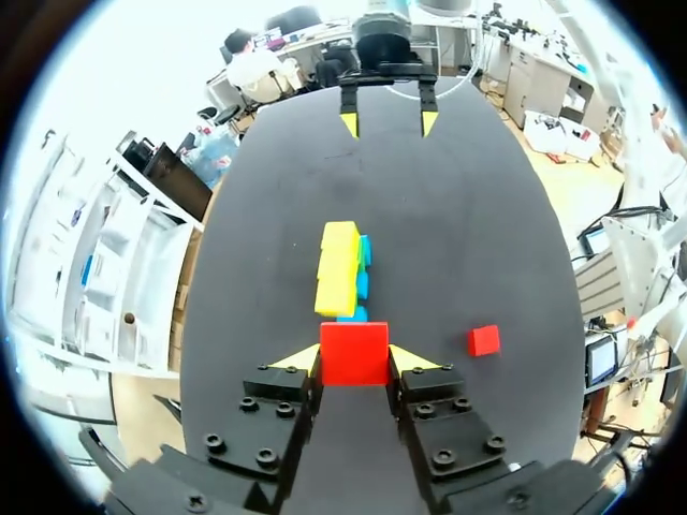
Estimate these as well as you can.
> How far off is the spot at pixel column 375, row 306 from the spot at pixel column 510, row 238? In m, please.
Approximately 0.223 meters
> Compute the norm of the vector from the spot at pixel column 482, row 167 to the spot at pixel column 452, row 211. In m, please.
Approximately 0.124 meters
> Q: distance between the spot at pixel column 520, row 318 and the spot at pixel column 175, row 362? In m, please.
Approximately 1.826 meters
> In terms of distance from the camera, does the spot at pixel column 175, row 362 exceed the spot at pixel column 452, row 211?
Yes
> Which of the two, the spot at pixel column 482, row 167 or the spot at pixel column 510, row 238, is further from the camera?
The spot at pixel column 482, row 167
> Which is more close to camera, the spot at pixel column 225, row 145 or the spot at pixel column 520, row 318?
The spot at pixel column 520, row 318
